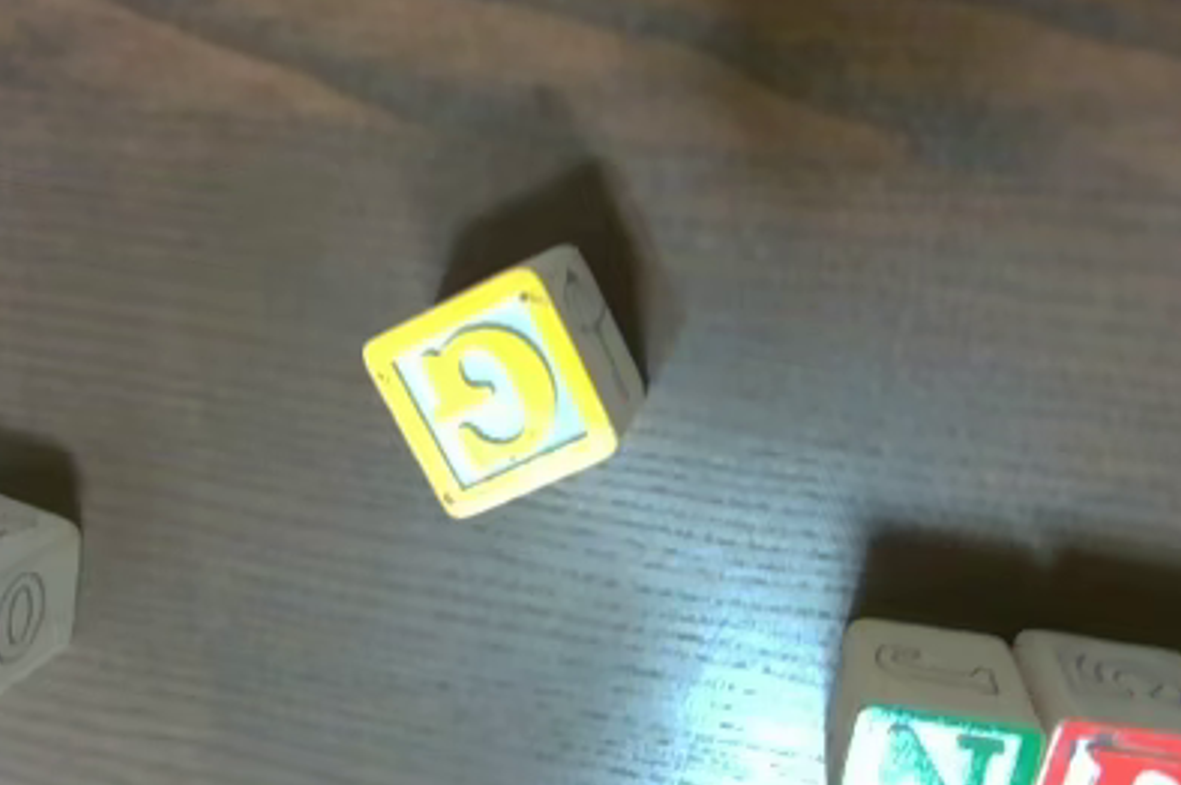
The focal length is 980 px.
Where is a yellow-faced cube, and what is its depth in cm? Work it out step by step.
Position in the image: (502, 373)
Opposite edges: (464, 291), (558, 479)
Span in pixels = √((558 − 464)² + (479 − 291)²) = 210 px
True span ≈ 3.0 cm
Depth = focal length × true span / span in pixels = 980 × 3.0 / 210 = 14.0 cm
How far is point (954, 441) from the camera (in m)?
0.165
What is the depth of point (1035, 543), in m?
0.169
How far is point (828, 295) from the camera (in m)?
0.160
